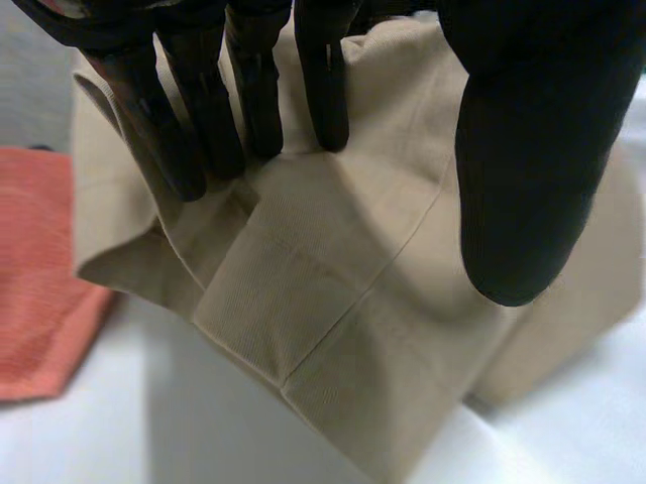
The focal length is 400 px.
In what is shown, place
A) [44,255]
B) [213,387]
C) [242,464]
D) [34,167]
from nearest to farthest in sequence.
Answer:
1. [242,464]
2. [213,387]
3. [44,255]
4. [34,167]

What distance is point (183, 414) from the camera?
16.2 centimetres

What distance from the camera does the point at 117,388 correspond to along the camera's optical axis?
0.577 feet

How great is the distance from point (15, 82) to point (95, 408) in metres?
0.628

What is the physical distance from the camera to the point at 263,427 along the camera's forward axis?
0.510ft

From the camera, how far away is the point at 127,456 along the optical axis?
0.489 feet

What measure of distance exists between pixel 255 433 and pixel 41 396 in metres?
0.102

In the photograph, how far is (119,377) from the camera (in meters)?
0.181

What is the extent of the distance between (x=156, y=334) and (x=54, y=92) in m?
0.589

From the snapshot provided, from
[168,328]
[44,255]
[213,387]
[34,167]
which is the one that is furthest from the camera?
[34,167]

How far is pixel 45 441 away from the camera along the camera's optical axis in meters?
0.159

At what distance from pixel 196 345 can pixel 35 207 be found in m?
0.260

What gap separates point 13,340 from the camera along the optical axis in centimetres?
20.4

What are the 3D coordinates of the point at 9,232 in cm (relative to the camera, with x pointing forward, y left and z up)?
(31.1, 24.9, 1.0)

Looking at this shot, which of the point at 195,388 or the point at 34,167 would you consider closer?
the point at 195,388

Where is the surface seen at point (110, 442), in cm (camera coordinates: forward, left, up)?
(15.5, 8.4, -7.8)

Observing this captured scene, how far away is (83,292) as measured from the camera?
0.237 meters

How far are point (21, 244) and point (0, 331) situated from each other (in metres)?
0.109

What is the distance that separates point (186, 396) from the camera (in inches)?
6.69

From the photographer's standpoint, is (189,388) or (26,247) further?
(26,247)

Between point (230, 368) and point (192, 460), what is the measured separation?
0.143 ft

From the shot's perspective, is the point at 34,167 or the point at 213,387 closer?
the point at 213,387

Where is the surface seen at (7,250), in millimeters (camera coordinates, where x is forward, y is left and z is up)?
(290, 234, -4)
